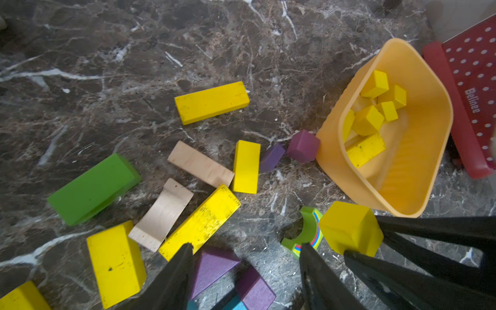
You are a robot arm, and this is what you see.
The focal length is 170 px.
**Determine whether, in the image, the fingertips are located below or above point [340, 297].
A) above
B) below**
A

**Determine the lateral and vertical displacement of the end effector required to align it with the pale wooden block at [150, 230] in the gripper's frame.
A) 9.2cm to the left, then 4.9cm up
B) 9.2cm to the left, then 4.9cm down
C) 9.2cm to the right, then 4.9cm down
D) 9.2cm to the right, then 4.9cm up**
B

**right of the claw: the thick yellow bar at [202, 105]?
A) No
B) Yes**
A

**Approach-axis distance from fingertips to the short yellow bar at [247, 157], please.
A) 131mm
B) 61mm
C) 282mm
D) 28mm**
A

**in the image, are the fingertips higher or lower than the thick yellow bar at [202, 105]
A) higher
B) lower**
B

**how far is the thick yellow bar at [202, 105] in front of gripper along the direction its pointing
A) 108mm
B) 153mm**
B

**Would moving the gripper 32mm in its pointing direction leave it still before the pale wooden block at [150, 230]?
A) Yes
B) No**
A

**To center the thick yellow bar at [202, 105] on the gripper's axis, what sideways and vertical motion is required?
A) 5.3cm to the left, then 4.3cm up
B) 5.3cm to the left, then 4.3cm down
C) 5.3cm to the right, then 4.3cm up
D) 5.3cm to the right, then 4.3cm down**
A

